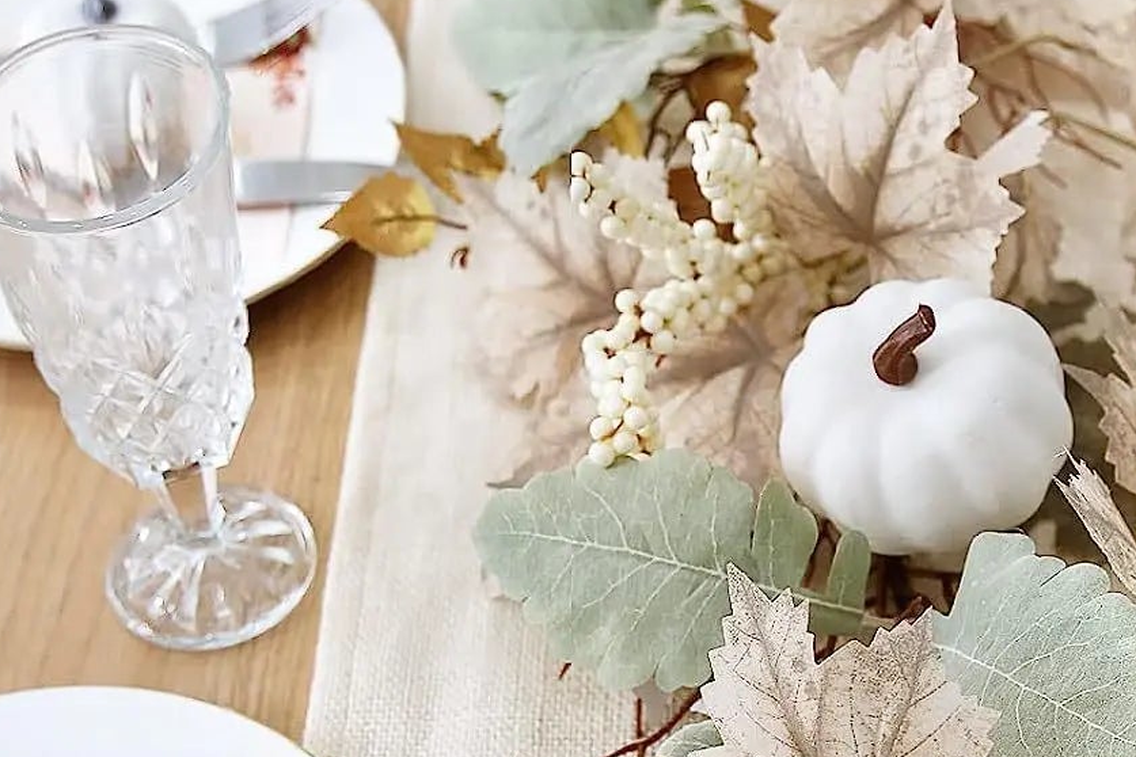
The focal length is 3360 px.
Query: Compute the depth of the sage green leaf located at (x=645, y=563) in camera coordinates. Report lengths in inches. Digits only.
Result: 34.5
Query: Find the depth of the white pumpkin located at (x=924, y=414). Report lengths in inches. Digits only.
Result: 34.7
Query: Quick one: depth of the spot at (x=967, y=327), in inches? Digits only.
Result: 35.1
